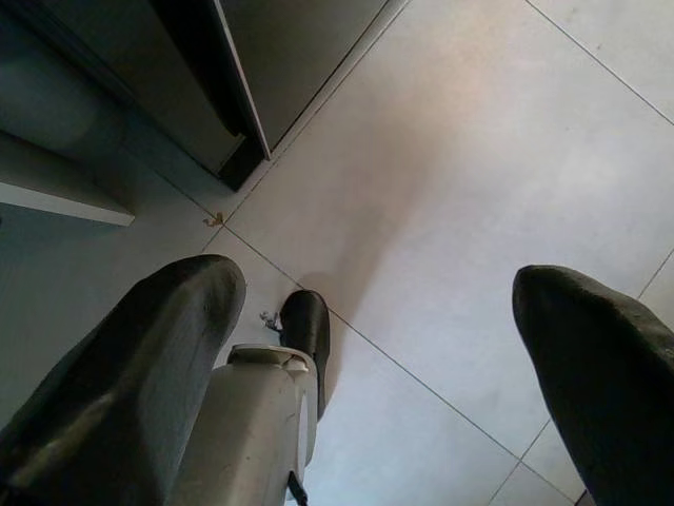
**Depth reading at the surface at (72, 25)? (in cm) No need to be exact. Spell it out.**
Twenty centimetres.

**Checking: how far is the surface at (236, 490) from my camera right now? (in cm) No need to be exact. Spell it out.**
Fifteen centimetres.

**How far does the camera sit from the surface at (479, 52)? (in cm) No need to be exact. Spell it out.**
Sixty-five centimetres.

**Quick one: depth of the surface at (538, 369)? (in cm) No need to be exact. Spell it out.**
Nine centimetres.

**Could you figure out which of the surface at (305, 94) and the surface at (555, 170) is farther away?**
The surface at (555, 170).

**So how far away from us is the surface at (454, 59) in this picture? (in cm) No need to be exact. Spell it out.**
Sixty-five centimetres.

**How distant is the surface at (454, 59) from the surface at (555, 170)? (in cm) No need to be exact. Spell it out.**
Twenty-three centimetres.

